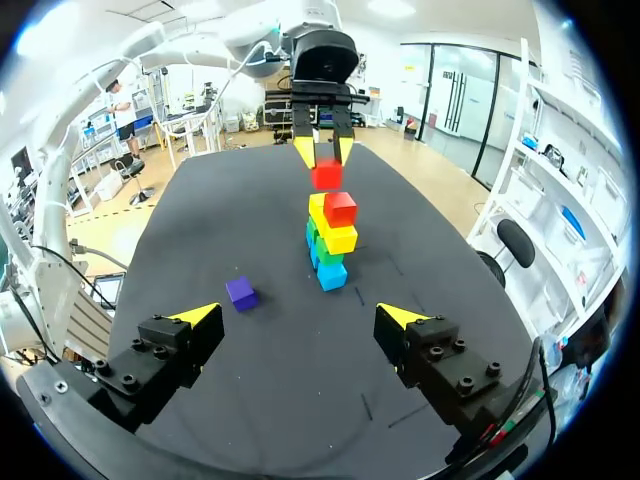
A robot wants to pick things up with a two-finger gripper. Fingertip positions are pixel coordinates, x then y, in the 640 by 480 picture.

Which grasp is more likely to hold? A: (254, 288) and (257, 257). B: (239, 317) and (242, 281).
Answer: B

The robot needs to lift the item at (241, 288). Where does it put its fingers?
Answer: [[225, 304], [260, 290]]

